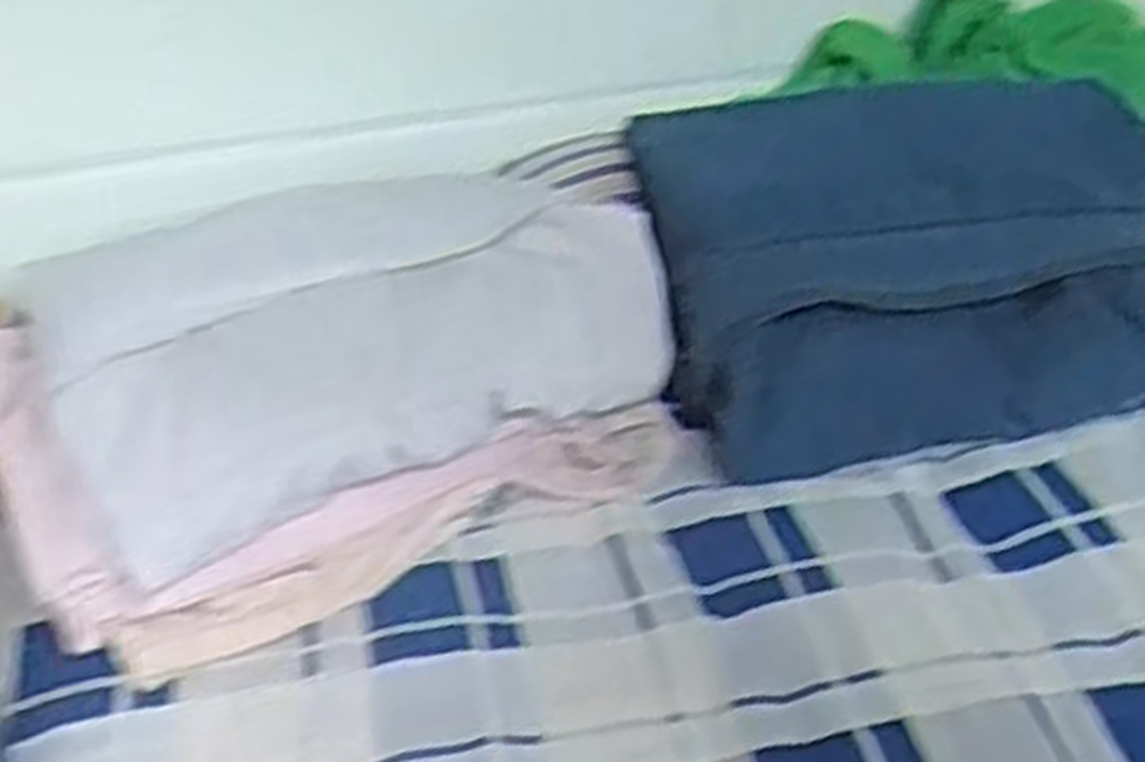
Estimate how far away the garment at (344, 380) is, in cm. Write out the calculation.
Edge pixels: (56, 437), (657, 260)
True size ≈ 31.0 cm
Apparent size = √((657 - 56)² + (437 - 260)²) = 627 px
Focal length ≈ 1410 px
Distance = focal length × true size / apparent size = 1410 × 31.0 / 627 = 69.7 cm
